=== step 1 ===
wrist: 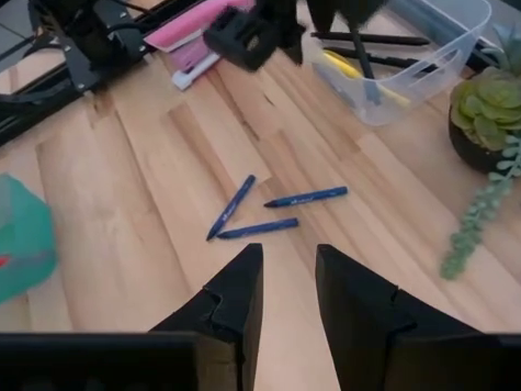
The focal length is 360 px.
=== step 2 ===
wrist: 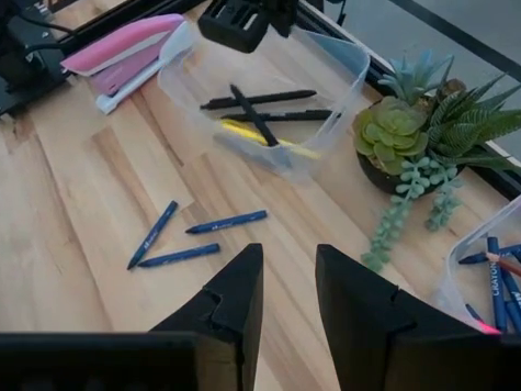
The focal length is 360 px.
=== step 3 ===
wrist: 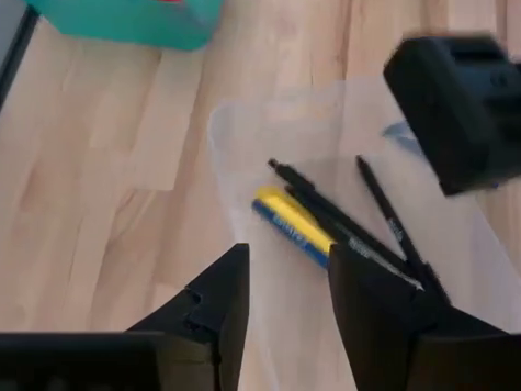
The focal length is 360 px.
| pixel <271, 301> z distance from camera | 277 mm |
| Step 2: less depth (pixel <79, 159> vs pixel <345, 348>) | pixel <345, 348> |
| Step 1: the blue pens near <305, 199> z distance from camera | 373 mm |
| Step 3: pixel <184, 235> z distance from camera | 298 mm |
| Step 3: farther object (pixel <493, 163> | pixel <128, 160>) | pixel <128, 160> |
